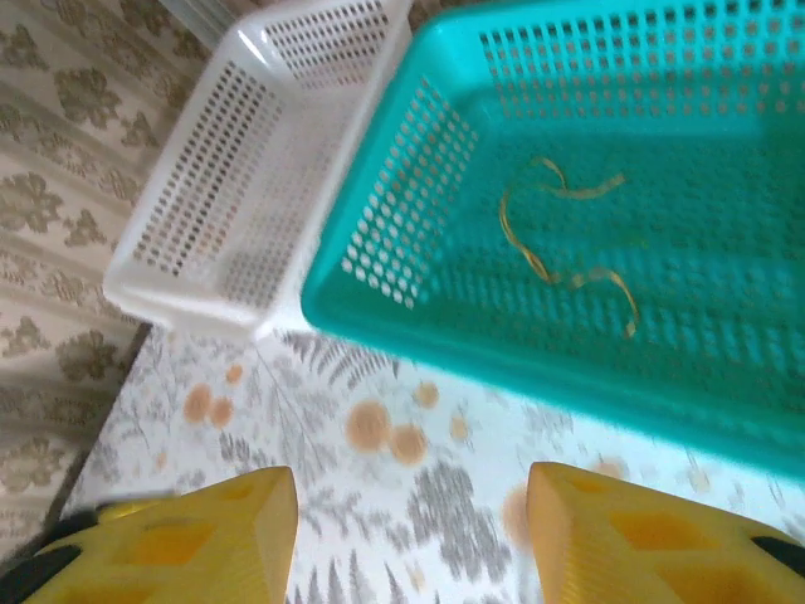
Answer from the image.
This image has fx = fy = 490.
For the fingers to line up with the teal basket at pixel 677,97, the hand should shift 0.188 metres right.
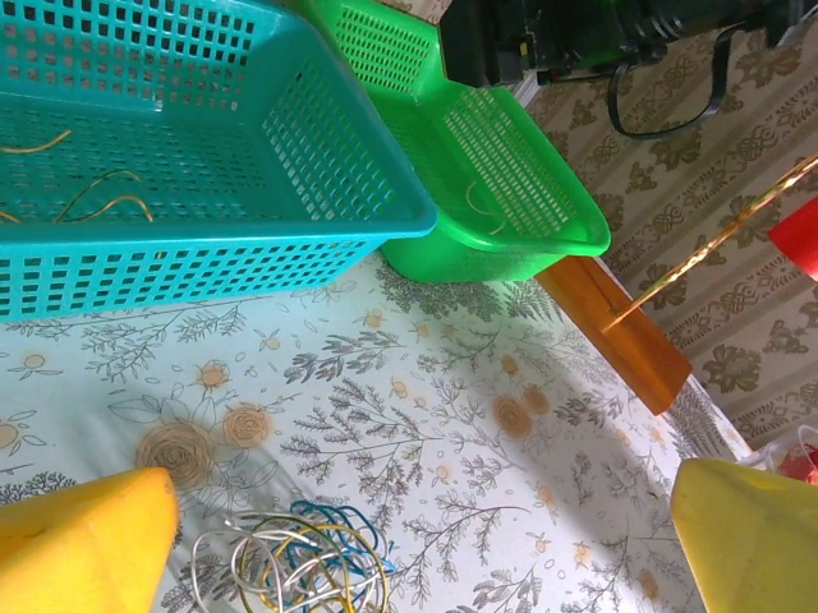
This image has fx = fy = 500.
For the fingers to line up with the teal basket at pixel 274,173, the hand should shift 0.127 metres left.
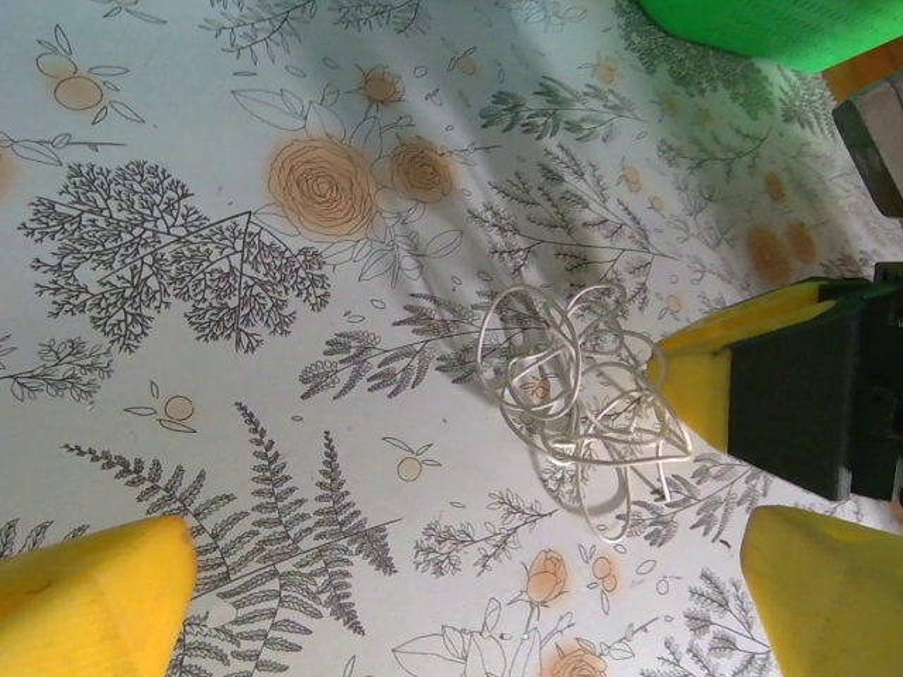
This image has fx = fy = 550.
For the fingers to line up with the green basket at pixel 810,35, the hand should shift 0.216 metres right.
